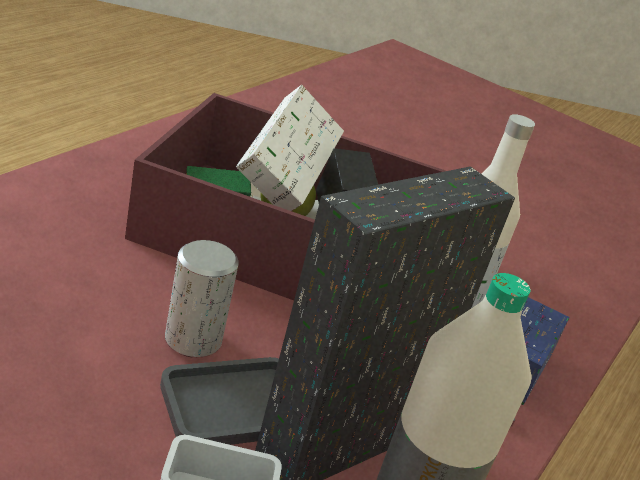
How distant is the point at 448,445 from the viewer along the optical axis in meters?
0.702

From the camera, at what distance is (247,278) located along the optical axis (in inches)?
44.08

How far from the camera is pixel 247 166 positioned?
1088 millimetres

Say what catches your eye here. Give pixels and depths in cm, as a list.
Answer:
- box (291, 150): 112.8 cm

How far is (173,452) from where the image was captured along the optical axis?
0.799m

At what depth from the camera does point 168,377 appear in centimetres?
92.7

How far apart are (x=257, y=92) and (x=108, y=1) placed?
275.4cm

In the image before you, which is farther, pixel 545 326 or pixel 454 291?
pixel 545 326

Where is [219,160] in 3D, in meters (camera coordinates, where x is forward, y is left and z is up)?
(1.345, 0.156, 0.123)

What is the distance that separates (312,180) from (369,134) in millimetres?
483

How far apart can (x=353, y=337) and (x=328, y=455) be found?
15.8cm

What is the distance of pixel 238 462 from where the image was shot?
825 millimetres

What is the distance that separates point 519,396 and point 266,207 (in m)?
0.467

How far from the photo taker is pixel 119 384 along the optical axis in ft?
3.027

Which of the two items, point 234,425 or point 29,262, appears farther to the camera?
point 29,262

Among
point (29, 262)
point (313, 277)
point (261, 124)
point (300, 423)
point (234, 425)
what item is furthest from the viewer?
point (261, 124)

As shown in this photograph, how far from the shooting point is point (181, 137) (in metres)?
1.202

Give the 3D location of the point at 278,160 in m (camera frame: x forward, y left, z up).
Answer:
(1.100, 0.053, 0.101)
